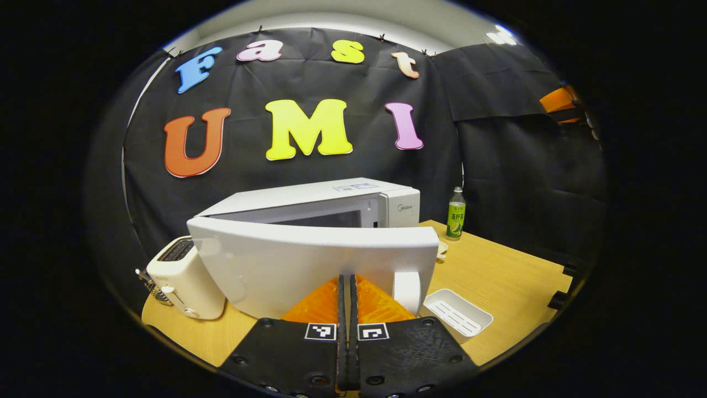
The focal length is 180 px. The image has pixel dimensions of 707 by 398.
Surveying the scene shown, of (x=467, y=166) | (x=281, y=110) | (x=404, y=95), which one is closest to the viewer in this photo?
(x=281, y=110)

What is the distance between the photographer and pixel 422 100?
2.541ft

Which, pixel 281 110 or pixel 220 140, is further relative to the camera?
pixel 281 110

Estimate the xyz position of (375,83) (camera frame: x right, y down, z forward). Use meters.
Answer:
(0.113, -0.654, 0.675)

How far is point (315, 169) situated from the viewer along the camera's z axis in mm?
646

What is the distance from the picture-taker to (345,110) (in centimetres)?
65.1

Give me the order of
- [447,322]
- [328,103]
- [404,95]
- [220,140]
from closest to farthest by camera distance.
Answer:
1. [447,322]
2. [220,140]
3. [328,103]
4. [404,95]

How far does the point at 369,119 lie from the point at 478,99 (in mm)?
735

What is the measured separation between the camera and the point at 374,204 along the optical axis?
30.5 centimetres

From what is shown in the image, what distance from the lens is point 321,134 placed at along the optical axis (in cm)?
63.4

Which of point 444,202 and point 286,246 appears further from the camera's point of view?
point 444,202

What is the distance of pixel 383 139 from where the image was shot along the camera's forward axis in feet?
2.365

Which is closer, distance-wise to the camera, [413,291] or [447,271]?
[413,291]

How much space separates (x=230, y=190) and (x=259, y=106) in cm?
37.2

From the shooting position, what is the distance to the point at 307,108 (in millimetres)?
592

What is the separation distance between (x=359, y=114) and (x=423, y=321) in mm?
789

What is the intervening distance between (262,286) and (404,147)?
0.795m

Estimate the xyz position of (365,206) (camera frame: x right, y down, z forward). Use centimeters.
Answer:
(2.4, 0.9, 30.2)

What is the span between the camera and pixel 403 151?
76.3cm

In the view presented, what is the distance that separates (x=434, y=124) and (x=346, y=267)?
0.978m

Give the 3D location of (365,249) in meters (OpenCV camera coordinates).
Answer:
(0.010, 0.040, 0.126)

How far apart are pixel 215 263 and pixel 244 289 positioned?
0.052 metres

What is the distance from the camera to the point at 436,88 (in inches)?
30.52
